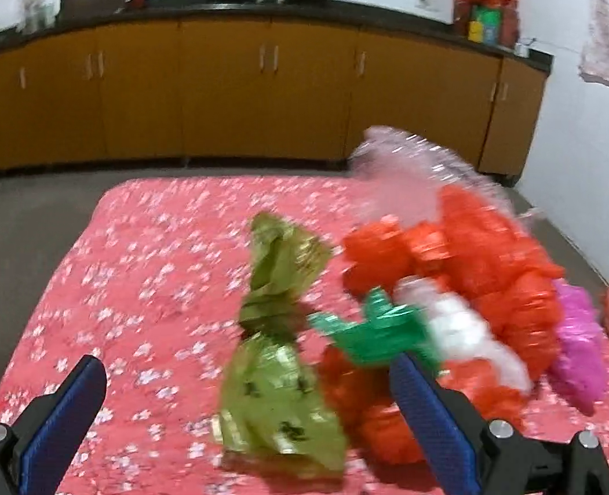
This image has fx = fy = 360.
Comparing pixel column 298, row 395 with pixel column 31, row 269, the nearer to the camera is pixel column 298, row 395.
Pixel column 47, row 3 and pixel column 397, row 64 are 196 centimeters apart.
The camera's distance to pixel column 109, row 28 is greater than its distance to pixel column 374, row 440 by 97 centimeters.
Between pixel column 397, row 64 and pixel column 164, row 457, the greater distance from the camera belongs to pixel column 397, row 64.
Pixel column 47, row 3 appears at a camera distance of 130 centimeters.
